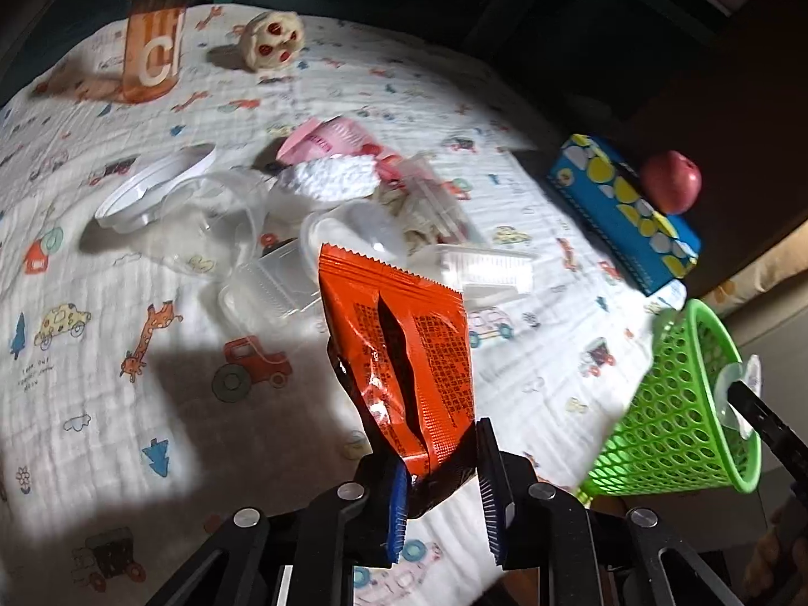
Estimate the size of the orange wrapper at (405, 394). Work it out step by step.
True span ≈ 6.7 cm
Opposite edges: (387, 265), (418, 478)
Apparent span = √((418 − 387)² + (478 − 265)²) = 215 px
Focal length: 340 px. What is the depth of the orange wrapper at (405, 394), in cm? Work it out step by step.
Depth = focal length × true span / apparent span = 340 × 6.7 / 215 = 10.6 cm
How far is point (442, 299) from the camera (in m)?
0.125
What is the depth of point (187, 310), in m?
0.152
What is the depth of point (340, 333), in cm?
9.1
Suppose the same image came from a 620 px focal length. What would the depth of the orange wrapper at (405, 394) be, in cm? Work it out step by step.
Depth = focal length × true span / apparent span = 620 × 6.7 / 215 = 19.3 cm
